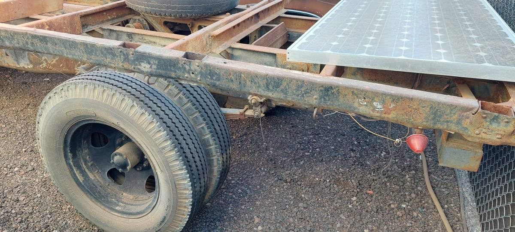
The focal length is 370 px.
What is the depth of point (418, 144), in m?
1.781
